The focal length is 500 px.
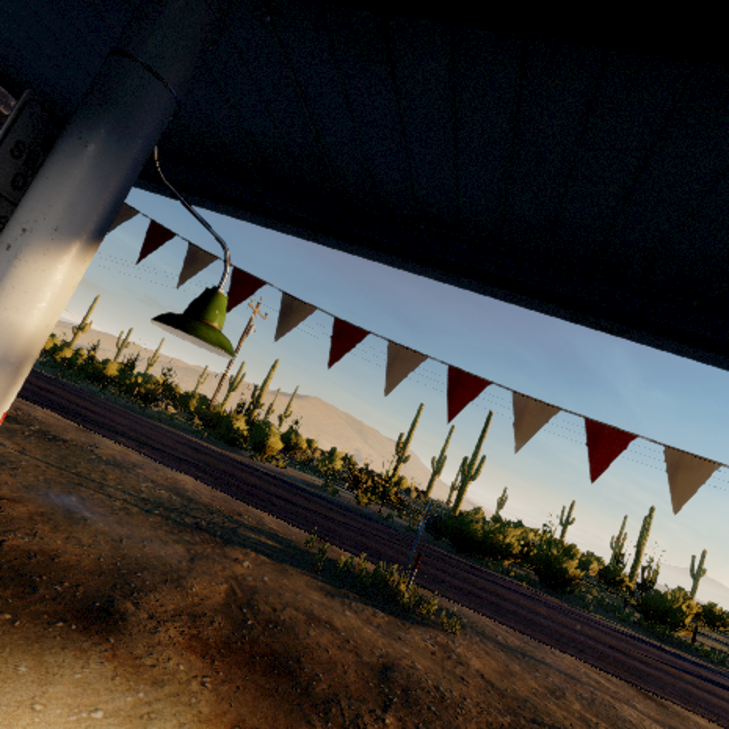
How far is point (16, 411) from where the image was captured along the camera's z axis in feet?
40.9

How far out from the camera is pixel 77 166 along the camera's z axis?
177 cm

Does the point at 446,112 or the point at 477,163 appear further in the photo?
the point at 477,163

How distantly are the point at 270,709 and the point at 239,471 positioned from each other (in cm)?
1394

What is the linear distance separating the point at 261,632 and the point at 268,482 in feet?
41.7

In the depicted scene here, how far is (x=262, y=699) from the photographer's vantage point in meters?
4.53

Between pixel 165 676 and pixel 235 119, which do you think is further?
pixel 165 676

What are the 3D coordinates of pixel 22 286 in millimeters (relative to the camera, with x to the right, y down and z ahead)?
(-1152, -264, 1703)

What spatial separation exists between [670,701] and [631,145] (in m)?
11.4

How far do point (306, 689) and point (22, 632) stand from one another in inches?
102

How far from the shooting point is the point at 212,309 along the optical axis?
278 centimetres

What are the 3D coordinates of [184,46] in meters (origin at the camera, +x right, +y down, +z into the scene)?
(-0.69, -1.22, 1.93)

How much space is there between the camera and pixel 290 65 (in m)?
2.85

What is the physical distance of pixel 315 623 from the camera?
21.9ft

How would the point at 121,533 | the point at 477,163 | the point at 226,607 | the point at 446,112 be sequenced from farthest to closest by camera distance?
1. the point at 121,533
2. the point at 226,607
3. the point at 477,163
4. the point at 446,112

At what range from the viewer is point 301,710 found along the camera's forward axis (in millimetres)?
4611

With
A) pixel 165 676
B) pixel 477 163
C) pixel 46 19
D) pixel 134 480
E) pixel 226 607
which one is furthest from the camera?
pixel 134 480

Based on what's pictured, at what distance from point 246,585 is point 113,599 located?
2221 mm

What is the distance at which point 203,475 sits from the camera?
44.9 feet

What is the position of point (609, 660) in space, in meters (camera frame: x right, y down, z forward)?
(5.42, 6.56, 11.08)

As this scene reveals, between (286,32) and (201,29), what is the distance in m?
0.82

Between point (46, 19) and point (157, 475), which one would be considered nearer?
point (46, 19)

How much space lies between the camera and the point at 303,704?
15.5 feet
